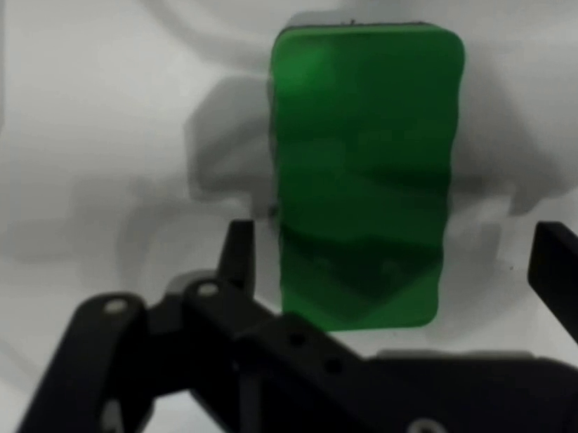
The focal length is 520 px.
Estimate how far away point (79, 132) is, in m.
0.165
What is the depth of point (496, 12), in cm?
15.7
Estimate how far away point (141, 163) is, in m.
0.170
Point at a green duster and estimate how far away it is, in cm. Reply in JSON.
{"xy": [368, 159], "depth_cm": 15.7}
